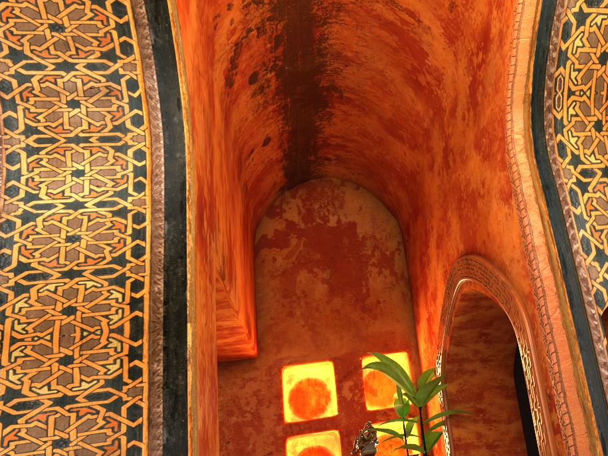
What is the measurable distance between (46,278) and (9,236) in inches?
12.1

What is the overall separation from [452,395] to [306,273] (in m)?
2.76

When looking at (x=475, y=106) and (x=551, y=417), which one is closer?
(x=551, y=417)

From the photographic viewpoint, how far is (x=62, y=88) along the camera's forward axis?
353cm

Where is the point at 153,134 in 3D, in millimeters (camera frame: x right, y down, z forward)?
(-829, -522, 3573)

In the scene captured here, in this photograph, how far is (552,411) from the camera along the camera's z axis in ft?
10.8

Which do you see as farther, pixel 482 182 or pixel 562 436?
pixel 482 182

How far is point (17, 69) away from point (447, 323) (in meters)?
4.11

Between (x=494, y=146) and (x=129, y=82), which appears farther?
(x=494, y=146)

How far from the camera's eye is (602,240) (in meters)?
3.32

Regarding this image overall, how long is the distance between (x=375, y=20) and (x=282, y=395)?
14.8 feet

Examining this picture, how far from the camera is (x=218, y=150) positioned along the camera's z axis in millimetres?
4833

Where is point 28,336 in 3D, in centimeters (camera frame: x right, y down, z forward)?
(-130, 54, 316)

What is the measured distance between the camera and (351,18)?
5.57m

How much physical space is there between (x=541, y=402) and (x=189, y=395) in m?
2.13

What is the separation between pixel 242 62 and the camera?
5385 millimetres

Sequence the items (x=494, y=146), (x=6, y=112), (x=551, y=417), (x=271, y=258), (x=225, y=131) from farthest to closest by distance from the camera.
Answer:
(x=271, y=258) → (x=225, y=131) → (x=494, y=146) → (x=6, y=112) → (x=551, y=417)

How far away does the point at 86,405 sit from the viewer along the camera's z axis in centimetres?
302

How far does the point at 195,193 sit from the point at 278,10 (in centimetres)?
249

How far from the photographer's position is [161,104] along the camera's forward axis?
3.57 m

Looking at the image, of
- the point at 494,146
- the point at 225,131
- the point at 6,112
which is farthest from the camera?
the point at 225,131

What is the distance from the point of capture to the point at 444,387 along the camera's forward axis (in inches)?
238

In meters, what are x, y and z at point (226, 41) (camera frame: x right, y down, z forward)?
(-0.61, -1.49, 4.96)
